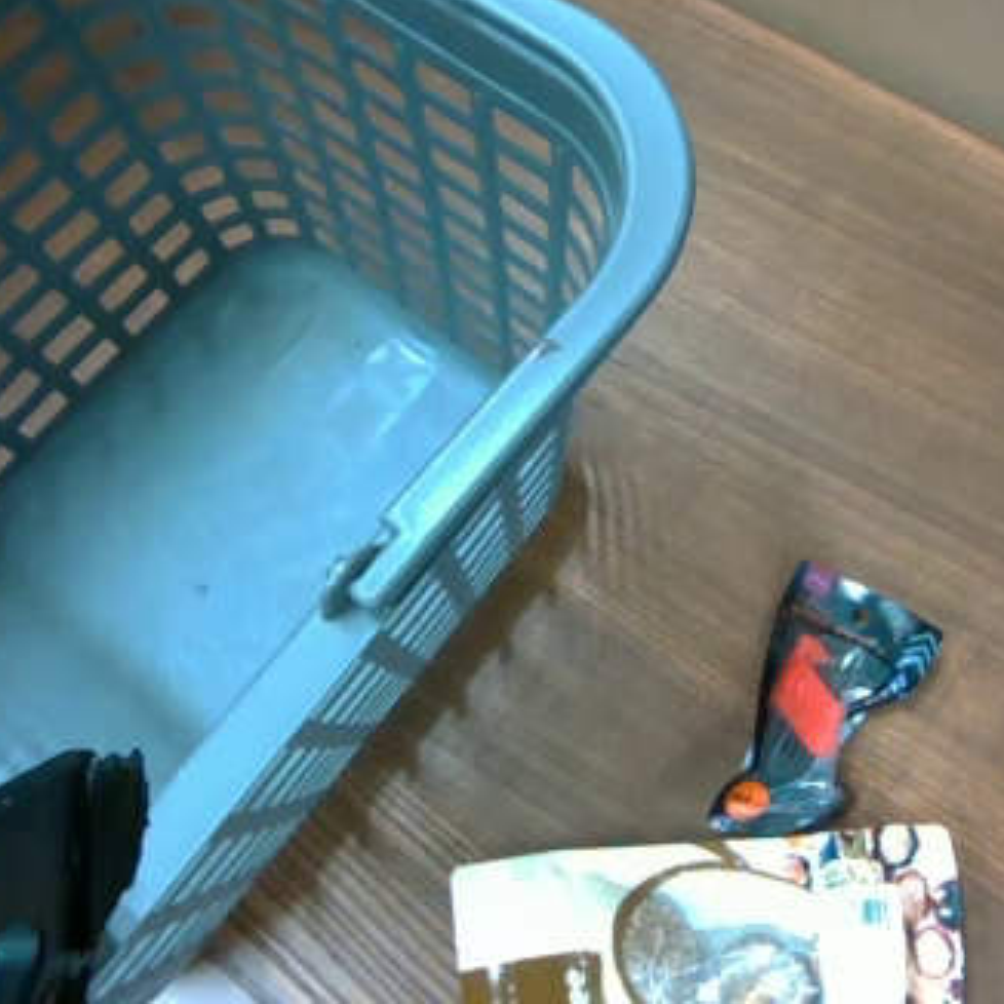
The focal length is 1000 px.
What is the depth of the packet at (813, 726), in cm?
49.1
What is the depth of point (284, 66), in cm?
42.4
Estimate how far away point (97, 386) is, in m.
0.55
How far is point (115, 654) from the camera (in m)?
0.51
